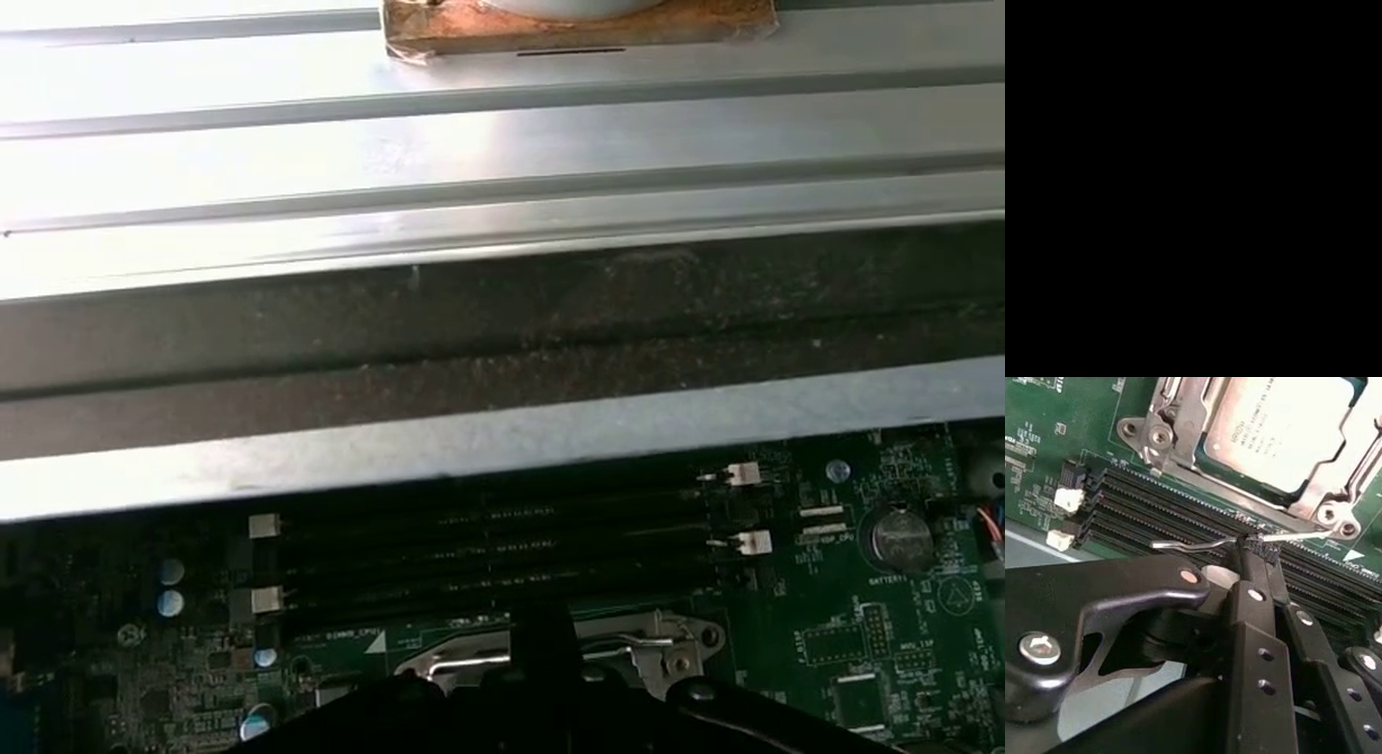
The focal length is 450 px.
From the lowered cpu cover near (1372,407) to the circuit board near (1101,403) it is 10cm.
Along the camera's viewing axis, the lowered cpu cover near (1372,407) is 15cm out.
Along the optical axis, the circuit board near (1101,403) is offset behind the spot at (1056,700) by 10cm.
In camera coordinates, the spot at (1100,535) has a depth of 20cm.
The distance between the camera and the spot at (1137,737) comes out to 7cm.
